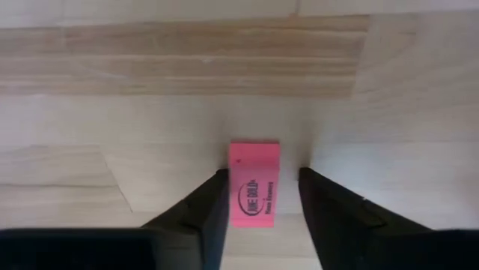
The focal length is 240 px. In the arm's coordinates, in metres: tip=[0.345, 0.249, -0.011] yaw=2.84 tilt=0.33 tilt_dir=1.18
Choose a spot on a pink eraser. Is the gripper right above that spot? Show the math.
Pink eraser: at (254, 180)
Where the gripper would land: (263, 177)
Error right in the picture ≈ -0.005 m
Error up in the picture ≈ 0.008 m
Picture right, in the arm's axes = (cos(yaw), sin(yaw)) = (cos(2.84), sin(2.84)) = (-0.955, 0.297)
Picture up, in the arm's axes = (-sin(yaw), cos(yaw)) = (-0.297, -0.955)
Move = error right · picture right + error up · picture up = -0.005 · (-0.955, 0.297) + 0.008 · (-0.297, -0.955) = (0.002, -0.009) m
Target = tip + move = (0.345, 0.249) + (0.002, -0.009) = (0.347, 0.240) m
Length of the move = √(0.002² + (-0.009)²) = 0.009 m
Lined up (within 0.02 m)? 0.009 < 0.02, so yes
